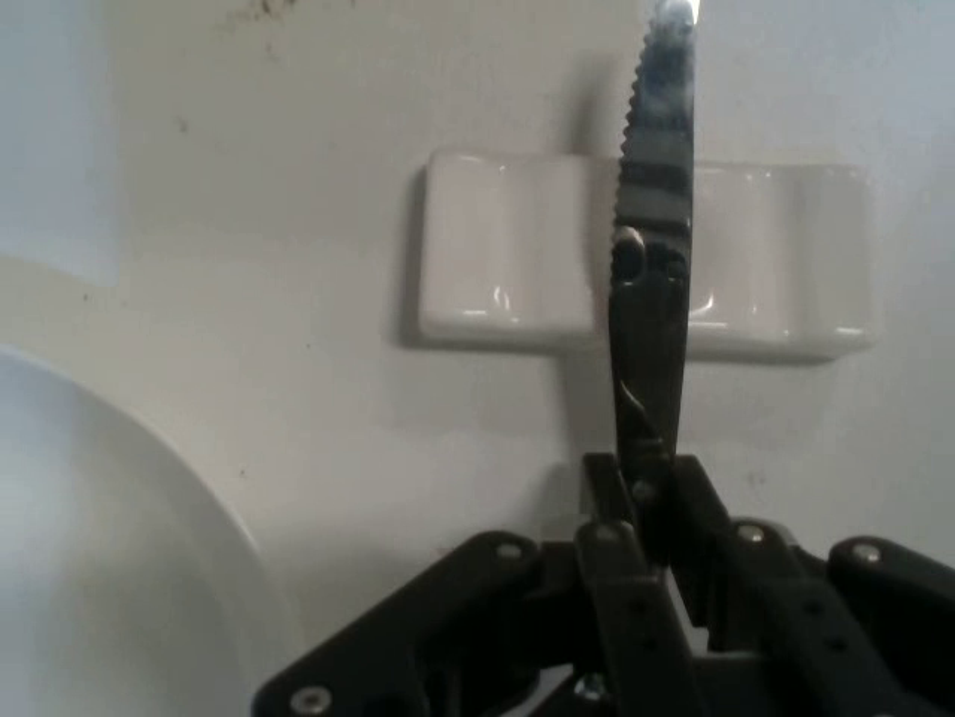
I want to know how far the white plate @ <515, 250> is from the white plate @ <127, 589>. 10.9 cm.
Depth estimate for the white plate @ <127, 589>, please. 19.2 cm.
